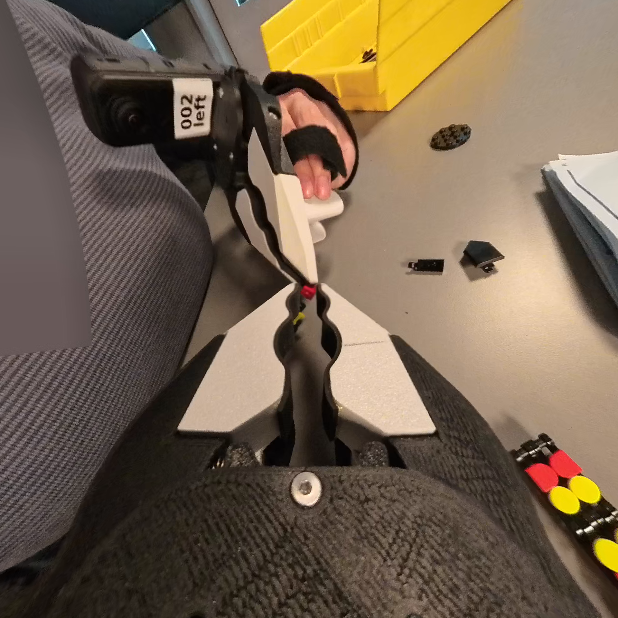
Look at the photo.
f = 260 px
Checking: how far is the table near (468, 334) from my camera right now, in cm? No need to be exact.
Close to 15 cm.

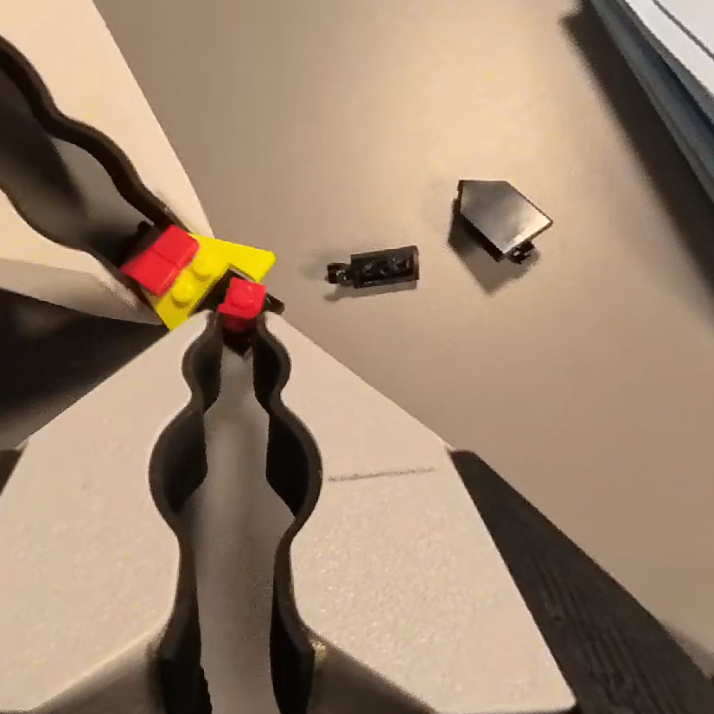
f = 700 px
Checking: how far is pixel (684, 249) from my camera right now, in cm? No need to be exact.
Close to 18 cm.

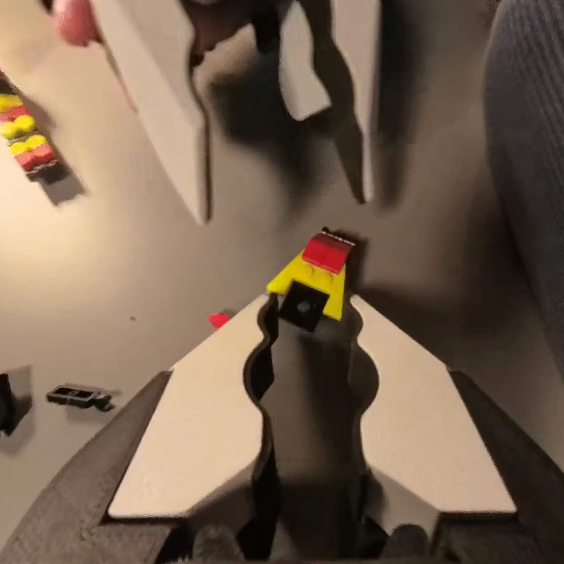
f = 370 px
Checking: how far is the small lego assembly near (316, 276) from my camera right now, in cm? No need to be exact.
Close to 15 cm.

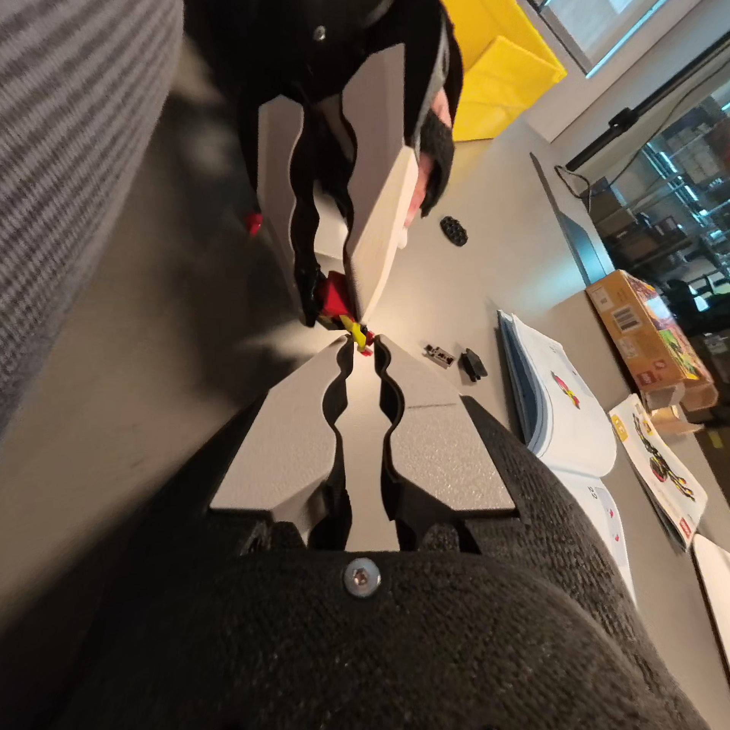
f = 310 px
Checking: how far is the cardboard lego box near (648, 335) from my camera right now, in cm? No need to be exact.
Close to 38 cm.

